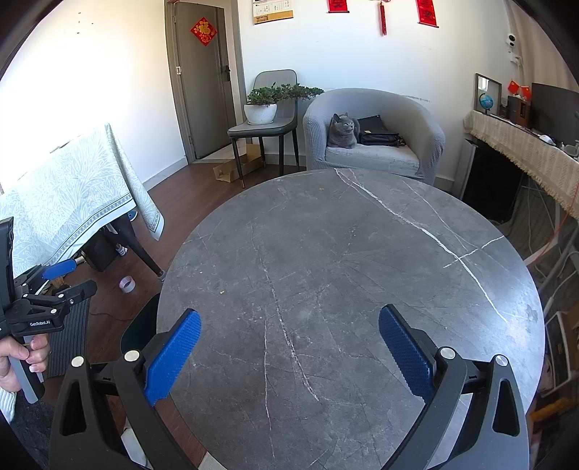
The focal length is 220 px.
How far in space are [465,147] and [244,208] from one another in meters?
1.57

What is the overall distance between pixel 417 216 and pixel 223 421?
0.33 m

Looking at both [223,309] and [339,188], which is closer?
[223,309]

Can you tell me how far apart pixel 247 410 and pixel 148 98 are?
237.7 centimetres

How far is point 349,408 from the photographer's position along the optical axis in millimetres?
118

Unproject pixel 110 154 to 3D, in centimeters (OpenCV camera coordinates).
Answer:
(-50.8, -25.4, 44.3)

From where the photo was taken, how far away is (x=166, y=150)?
1.89 m

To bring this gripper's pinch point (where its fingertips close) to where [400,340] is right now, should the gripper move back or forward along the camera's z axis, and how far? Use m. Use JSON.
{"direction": "back", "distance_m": 0.046}

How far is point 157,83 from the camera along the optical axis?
1.45m

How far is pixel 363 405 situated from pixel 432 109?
1.72 m

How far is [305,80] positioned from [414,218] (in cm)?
154.9

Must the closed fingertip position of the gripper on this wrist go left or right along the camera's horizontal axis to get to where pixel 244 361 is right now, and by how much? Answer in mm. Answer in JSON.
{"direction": "left", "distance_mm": 36}

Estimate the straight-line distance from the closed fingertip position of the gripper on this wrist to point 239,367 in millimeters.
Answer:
72

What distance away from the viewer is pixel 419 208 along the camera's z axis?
297 millimetres

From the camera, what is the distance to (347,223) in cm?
27.5

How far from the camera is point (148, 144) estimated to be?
65.44 inches

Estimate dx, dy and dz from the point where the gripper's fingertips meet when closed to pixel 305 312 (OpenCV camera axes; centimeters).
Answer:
(1.3, 2.2, 5.4)

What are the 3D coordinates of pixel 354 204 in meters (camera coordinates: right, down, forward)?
(0.094, -0.058, 0.310)

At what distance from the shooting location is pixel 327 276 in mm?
212

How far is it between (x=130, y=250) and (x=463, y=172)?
222.9 cm

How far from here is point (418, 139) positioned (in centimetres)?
90.1

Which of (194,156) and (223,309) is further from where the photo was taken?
(194,156)

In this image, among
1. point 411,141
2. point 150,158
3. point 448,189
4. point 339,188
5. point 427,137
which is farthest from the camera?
point 150,158

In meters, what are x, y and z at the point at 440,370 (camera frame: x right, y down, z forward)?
(0.055, 0.047, 0.057)

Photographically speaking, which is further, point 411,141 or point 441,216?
point 411,141

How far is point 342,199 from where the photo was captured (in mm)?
324

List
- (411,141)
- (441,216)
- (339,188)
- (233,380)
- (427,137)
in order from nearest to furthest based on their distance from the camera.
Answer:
1. (233,380)
2. (441,216)
3. (339,188)
4. (427,137)
5. (411,141)
